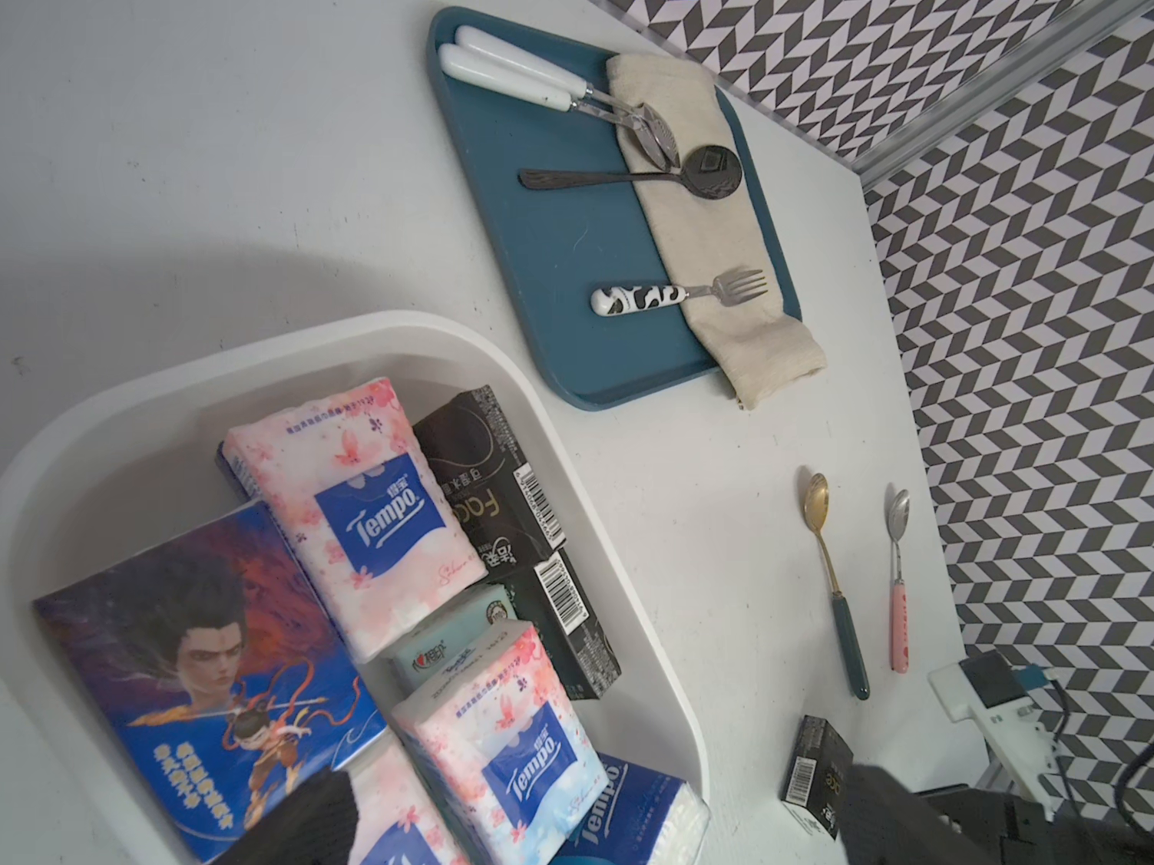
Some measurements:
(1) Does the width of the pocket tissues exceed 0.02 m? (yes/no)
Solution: Yes
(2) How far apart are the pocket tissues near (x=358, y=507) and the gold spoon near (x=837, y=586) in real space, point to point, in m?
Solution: 0.408 m
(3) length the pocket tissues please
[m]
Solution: 0.074 m
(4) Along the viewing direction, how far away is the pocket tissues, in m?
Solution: 0.163 m
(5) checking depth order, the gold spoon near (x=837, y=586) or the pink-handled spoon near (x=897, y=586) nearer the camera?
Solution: The gold spoon
